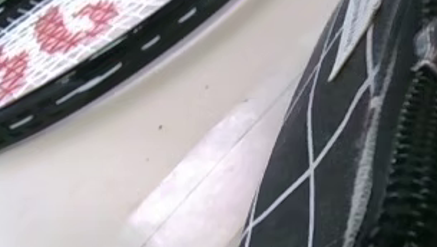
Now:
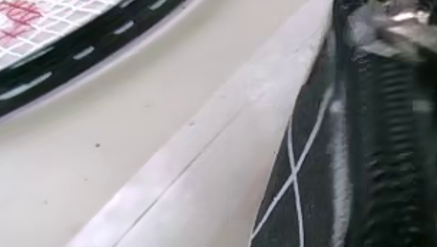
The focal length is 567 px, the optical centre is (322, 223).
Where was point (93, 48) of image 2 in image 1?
[159, 37]
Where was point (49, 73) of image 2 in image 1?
[120, 64]
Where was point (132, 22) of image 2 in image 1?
[195, 9]
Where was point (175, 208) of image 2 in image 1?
[225, 180]
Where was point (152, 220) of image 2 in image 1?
[203, 192]
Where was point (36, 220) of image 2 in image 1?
[103, 198]
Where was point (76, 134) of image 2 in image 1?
[143, 118]
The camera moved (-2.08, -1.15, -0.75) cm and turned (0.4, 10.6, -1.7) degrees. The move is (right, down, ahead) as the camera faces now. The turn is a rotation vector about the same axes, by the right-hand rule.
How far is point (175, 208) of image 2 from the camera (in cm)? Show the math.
In image 1: (225, 180)
Lens distortion: small
Without the rotation = (225, 180) rotated by (-0.4, -10.6, 1.7) degrees = (114, 177)
Parallax in x = 114 − 175 = -61 px
Pixels from centre = 114 − 322 = -208 px
Depth = (focal length × move right − pixels from centre × move ahead) / parallax = (567 × (-2.08) − (-208) × (-0.75)) / (-61) = (-1179.36 − 156) / (-61) = -1335.36 / (-61) = 21.9 cm
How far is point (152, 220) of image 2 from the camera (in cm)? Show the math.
In image 1: (203, 192)
Lens distortion: small
Without the rotation = (203, 192) rotated by (-0.4, -10.6, 1.7) degrees = (89, 189)
Parallax in x = 89 − 152 = -63 px
Pixels from centre = 89 − 322 = -233 px
Depth = (focal length × move right − pixels from centre × move ahead) / parallax = (567 × (-2.08) − (-233) × (-0.75)) / (-63) = (-1179.36 − 174.75) / (-63) = -1354.11 / (-63) = 21.5 cm
